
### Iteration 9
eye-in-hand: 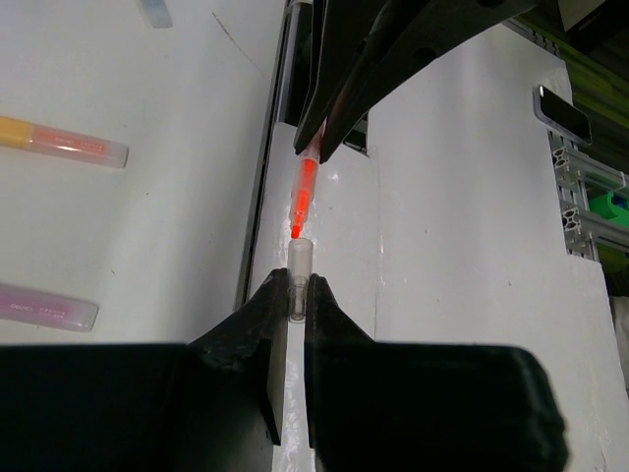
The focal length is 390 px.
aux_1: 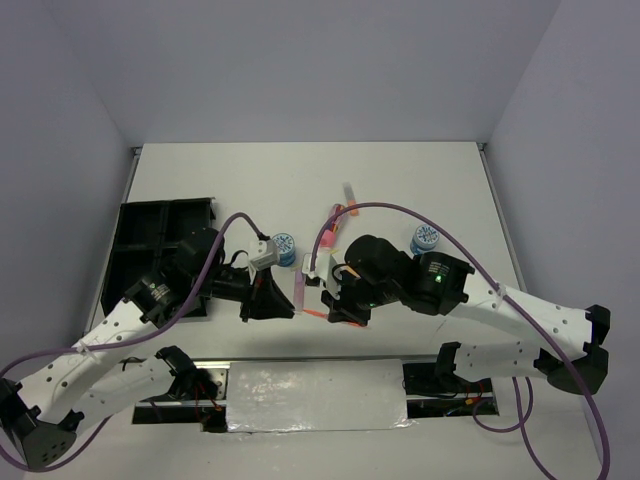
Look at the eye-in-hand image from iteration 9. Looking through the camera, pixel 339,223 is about 17.5 inches away.

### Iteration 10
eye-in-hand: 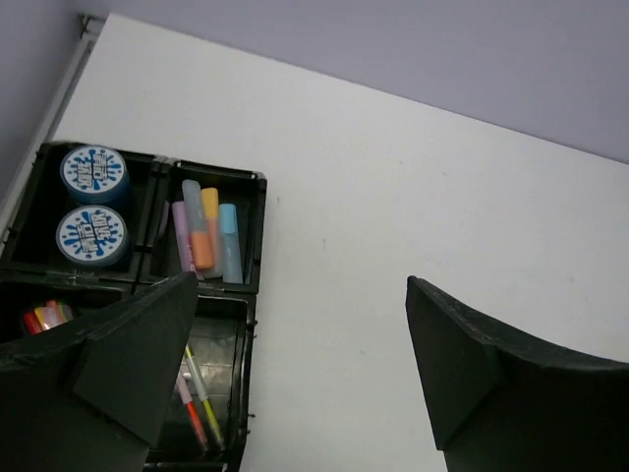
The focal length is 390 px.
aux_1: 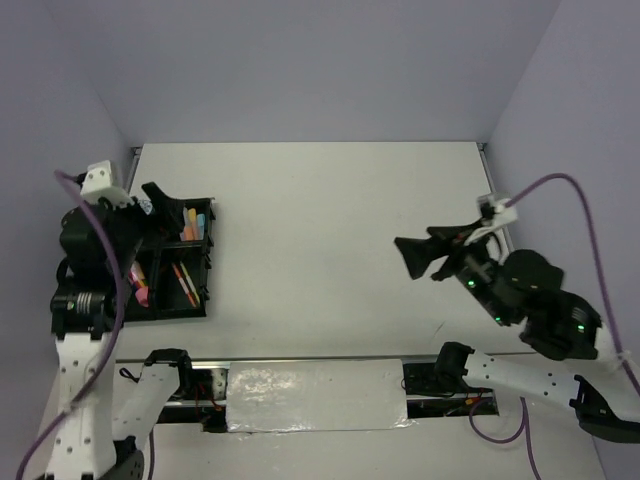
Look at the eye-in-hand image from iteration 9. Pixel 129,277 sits 13.3 inches from the camera.
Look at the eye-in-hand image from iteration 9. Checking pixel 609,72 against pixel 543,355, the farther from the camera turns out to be pixel 609,72.
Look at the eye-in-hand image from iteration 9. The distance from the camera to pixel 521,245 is 22.8 inches.
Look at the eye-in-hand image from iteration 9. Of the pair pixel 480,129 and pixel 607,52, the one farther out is pixel 607,52.
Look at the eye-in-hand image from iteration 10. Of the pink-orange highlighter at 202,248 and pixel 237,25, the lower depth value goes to the pink-orange highlighter at 202,248.
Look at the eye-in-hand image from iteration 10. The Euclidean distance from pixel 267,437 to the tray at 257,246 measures 8.3 inches.
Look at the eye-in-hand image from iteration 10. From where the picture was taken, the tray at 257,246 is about 16.7 inches away.
